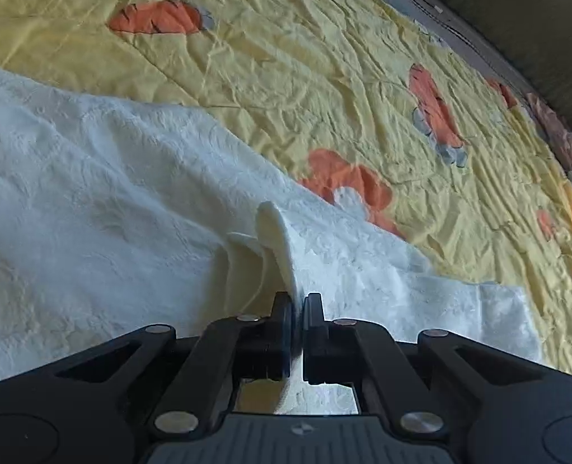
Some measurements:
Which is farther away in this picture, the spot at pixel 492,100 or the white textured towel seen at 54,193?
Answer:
The spot at pixel 492,100.
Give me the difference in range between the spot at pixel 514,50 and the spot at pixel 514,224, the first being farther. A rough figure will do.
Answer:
0.96 meters.
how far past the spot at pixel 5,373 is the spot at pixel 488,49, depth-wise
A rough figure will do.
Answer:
1.26 meters.
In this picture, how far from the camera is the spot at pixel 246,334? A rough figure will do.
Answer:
0.10 meters.
